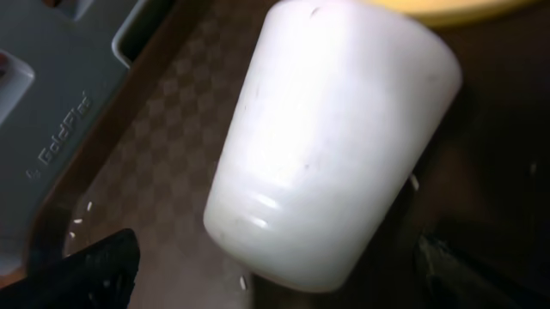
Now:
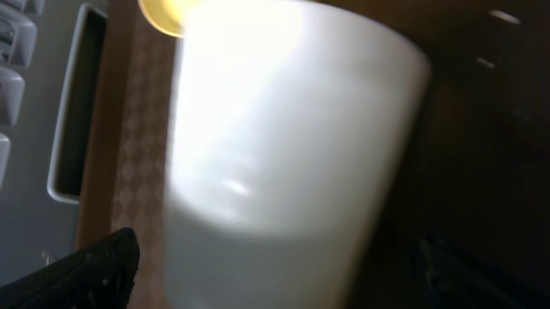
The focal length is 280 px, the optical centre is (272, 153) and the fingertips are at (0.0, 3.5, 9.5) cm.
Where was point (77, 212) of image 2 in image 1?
[125, 75]
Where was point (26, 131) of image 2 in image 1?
out of view
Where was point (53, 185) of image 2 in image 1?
[118, 42]
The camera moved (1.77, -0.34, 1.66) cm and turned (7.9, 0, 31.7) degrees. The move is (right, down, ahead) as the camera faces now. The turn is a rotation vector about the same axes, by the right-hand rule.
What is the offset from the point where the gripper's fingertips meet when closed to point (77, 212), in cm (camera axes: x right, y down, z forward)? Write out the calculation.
Match in image 1: (125, 75)
Lens distortion: small
Without the rotation = (125, 75) rotated by (-7.9, 0, -31.7) degrees = (118, 201)
Disparity in x = 118 - 77 = 41 px
Pixels from centre = 118 - 272 = -154 px
Depth = (focal length × move right - pixels from centre × move ahead) / disparity = (280 × 1.77 - (-154) × 1.66) / 41 = (495.6 - (-255.64)) / 41 = 751.24 / 41 = 18.3 cm
Right of the camera ≈ -12.9 cm
Down from the camera ≈ 3.9 cm
From the fingertips = (right, down, depth) - fingertips = (-12.9, 3.9, 18.3) - (0.0, 3.5, 9.5) = (-12.9, 0.4, 8.8) cm
Between the fingers? no
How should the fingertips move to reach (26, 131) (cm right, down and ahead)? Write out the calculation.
Match in image 1: out of view, so can't triangulate
Depth ≈ 16.9 cm
Right of the camera ≈ -15.1 cm
Down from the camera ≈ -1.3 cm
From the fingertips = (right, down, depth) - fingertips = (-15.1, -1.3, 16.9) - (0.0, 3.5, 9.5) = (-15.1, -4.8, 7.4) cm
Between the fingers? no
